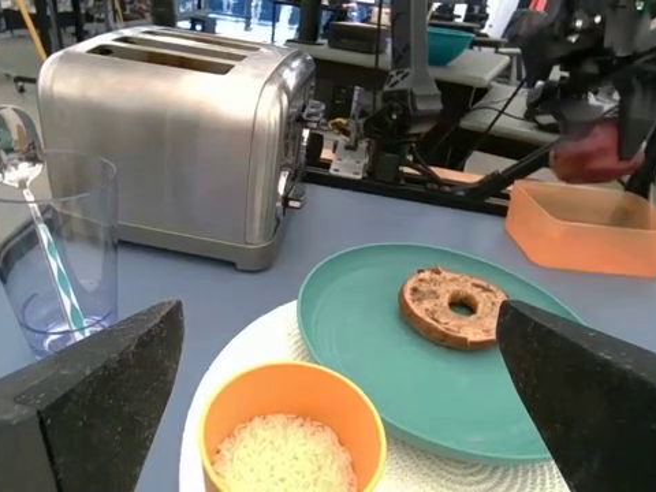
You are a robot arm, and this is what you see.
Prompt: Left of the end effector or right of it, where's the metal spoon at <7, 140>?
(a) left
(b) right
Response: a

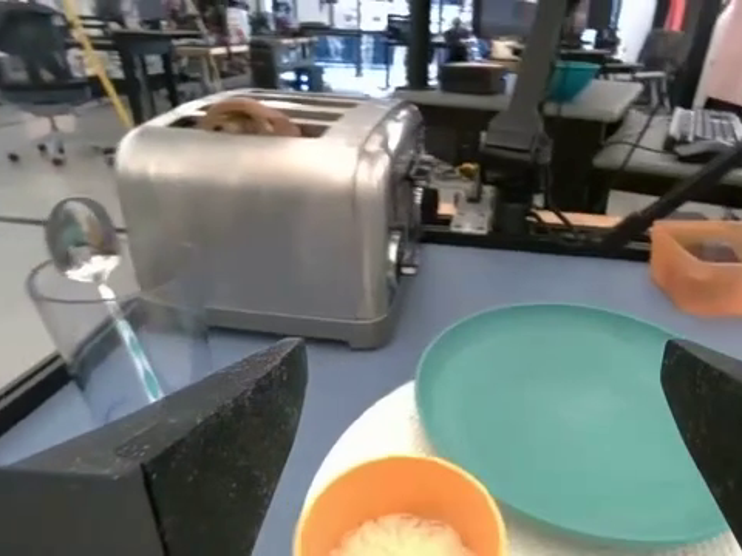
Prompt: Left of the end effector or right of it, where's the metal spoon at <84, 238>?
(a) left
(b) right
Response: a

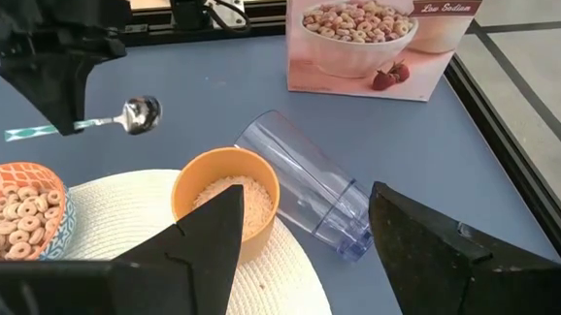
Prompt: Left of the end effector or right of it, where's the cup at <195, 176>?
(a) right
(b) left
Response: b

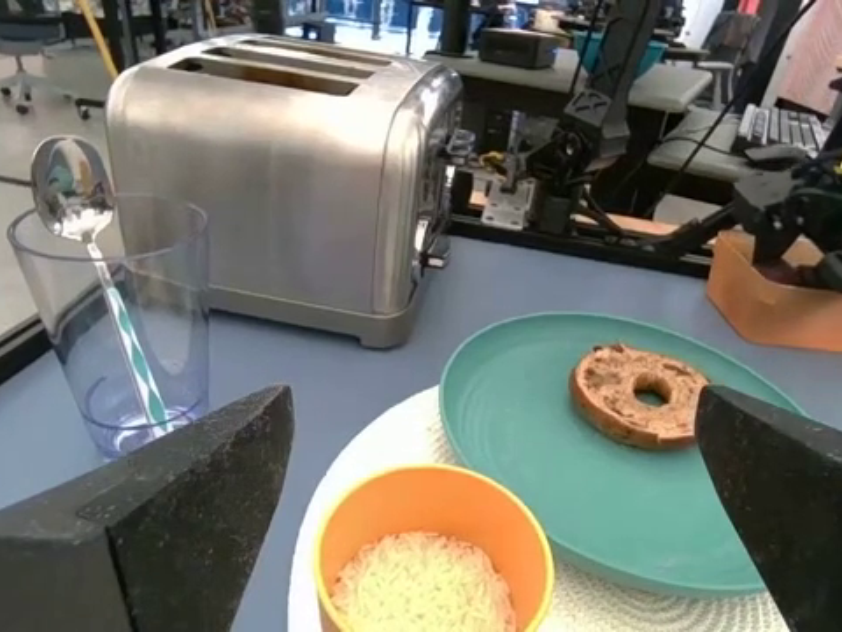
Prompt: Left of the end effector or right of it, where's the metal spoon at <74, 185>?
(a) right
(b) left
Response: b

